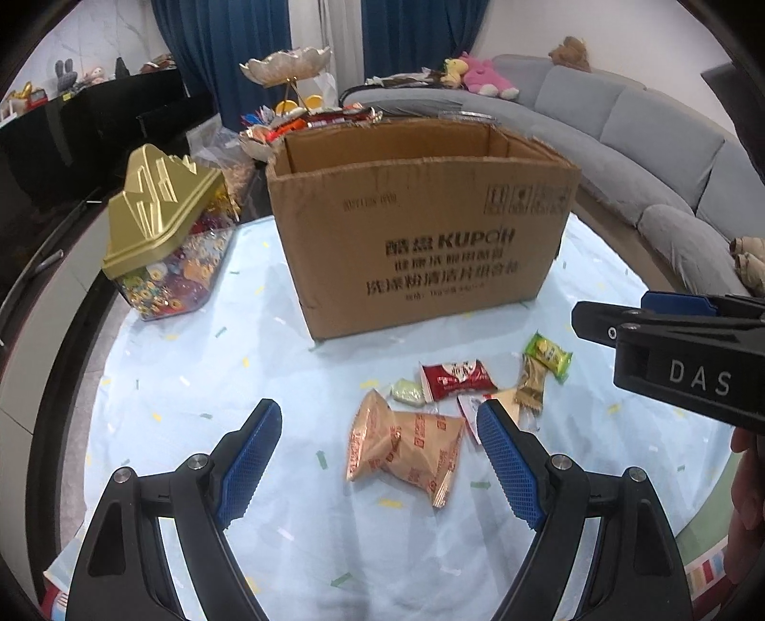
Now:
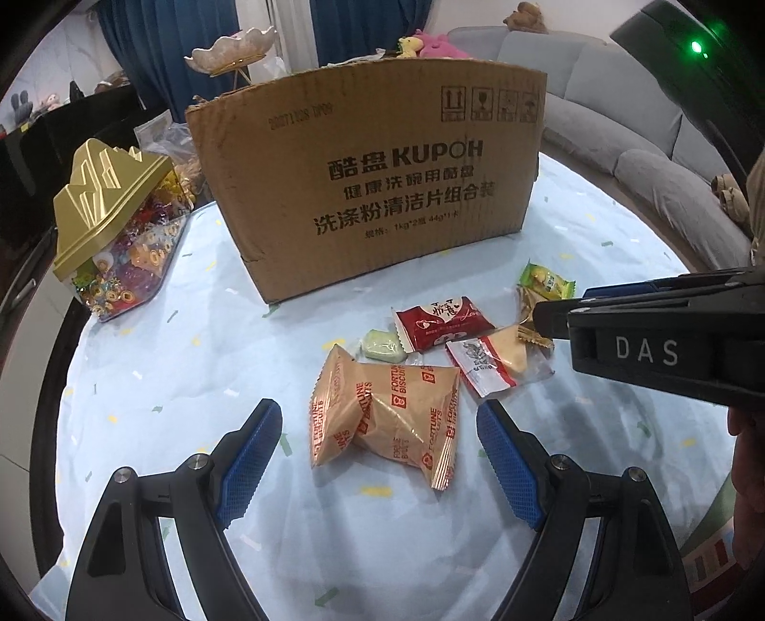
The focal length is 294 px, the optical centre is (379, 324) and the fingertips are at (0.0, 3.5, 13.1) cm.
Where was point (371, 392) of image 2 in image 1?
[400, 434]
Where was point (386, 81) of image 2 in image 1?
[443, 179]
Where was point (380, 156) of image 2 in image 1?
[428, 240]
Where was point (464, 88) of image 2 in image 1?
[508, 186]
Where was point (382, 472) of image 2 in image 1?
[399, 490]
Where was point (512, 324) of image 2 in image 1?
[512, 387]
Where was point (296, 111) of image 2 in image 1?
[366, 197]
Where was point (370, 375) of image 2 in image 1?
[400, 420]
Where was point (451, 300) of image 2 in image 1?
[467, 362]
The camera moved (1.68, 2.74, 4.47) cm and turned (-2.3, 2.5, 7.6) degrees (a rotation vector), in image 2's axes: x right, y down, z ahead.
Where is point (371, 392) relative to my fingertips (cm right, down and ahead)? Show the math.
In image 1: (400, 434)
Lens distortion: too large to triangulate
Estimated depth ≈ 12.2 cm
Right of the camera = (x - centre x) · depth / focal length = (371 - 379) · 12.2 / 294 = -0.3 cm
Down from the camera = (y - centre y) · depth / focal length = (392 - 324) · 12.2 / 294 = 2.8 cm
Offset = (right, down, depth) - fingertips = (-0.3, 2.8, 12.2) - (0.0, 3.5, 13.1) = (-0.3, -0.7, -0.9) cm
Between the fingers? yes
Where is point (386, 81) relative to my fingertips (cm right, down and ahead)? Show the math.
In image 1: (443, 179)
Lens distortion: too large to triangulate
Estimated depth ≈ 11.5 cm
Right of the camera ≈ 0.4 cm
Down from the camera ≈ -12.7 cm
Offset = (right, down, depth) - fingertips = (0.4, -12.7, 11.5) - (0.0, 3.5, 13.1) = (0.4, -16.2, -1.6) cm
Between the fingers? no
